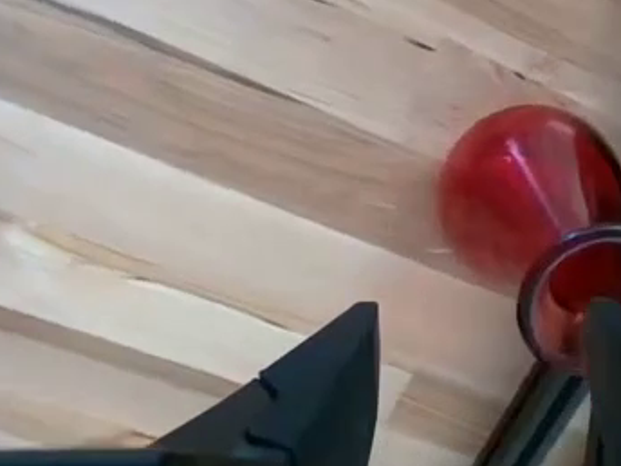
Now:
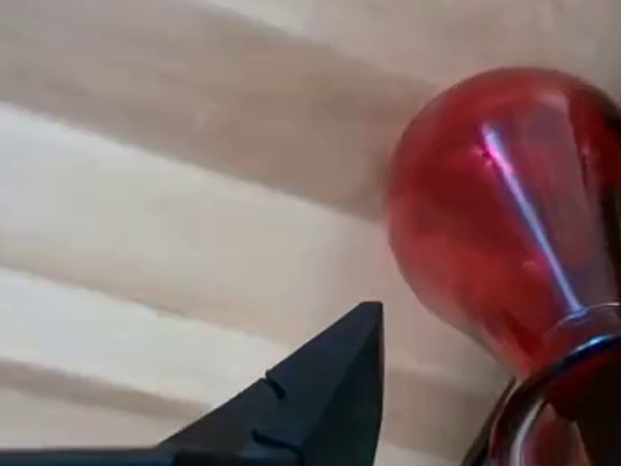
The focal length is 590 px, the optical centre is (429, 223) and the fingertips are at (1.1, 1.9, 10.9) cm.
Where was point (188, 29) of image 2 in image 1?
[316, 131]
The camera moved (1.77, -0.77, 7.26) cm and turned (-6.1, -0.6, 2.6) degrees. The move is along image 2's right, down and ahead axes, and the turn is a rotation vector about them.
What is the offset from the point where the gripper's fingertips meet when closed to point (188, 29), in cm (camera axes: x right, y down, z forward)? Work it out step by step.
In image 1: (316, 131)
Lens distortion: small
Corrected for the turn = (316, 131) rotated by (6.1, 0.6, -2.6) degrees = (314, 71)
Parallax in x = 314 − 188 = 126 px
Pixels from centre = 314 − 429 = -115 px
Depth = (focal length × move right − pixels from centre × move ahead) / parallax = (590 × 1.77 − (-115) × 7.26) / 126 = (1044.3 − (-834.9)) / 126 = 1879.2 / 126 = 14.9 cm
Right of the camera = (x − centre x) × depth / focal length = (188 − 429) × 14.9 / 590 = -6.1 cm
Down from the camera = (y − centre y) × depth / focal length = (29 − 223) × 14.9 / 590 = -4.9 cm
From the fingertips = (right, down, depth) − fingertips = (-6.1, -4.9, 14.9) − (1.1, 1.9, 10.9) = (-7.2, -6.8, 4.0) cm
Would the fingertips close on that exact spot? no
